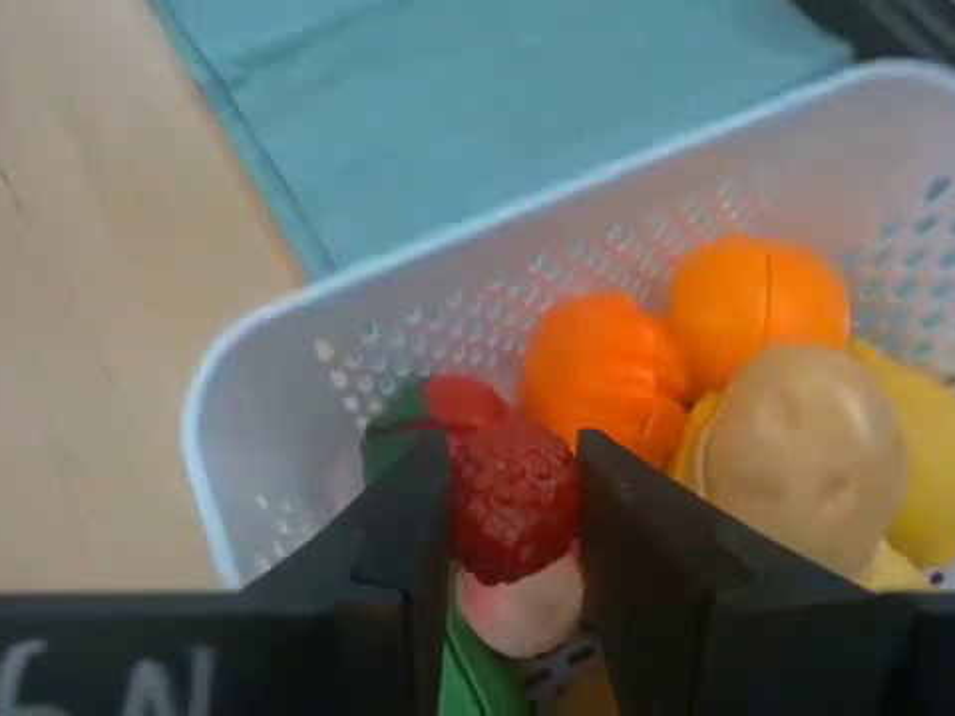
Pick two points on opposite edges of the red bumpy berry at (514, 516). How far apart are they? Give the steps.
Real span ~ 2.6 cm
Endpoints: (513, 416), (516, 579)
Span in the image = sqrt((516 - 513)**2 + (579 - 416)**2) = 163 px
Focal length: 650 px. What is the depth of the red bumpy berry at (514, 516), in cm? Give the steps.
Depth = focal length * real span / span in the image = 650 * 2.6 / 163 = 10.4 cm
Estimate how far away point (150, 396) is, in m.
0.22
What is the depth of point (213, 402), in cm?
12.8
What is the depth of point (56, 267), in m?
0.23
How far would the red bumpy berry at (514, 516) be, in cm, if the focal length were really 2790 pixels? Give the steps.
Depth = focal length * real span / span in the image = 2790 * 2.6 / 163 = 44.5 cm
